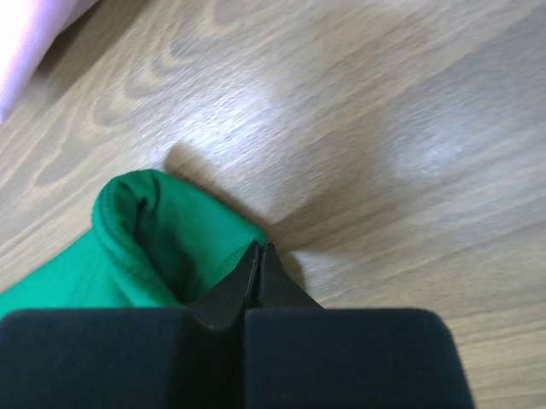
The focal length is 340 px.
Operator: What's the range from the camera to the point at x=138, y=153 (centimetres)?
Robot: 15.1 centimetres
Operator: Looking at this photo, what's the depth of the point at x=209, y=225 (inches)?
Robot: 5.9 inches
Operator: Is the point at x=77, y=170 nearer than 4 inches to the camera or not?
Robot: nope
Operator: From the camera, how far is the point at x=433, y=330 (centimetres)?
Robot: 3.3 centimetres
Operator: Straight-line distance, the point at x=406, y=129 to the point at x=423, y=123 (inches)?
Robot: 0.2 inches
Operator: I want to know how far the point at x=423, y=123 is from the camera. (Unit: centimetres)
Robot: 11.7 centimetres
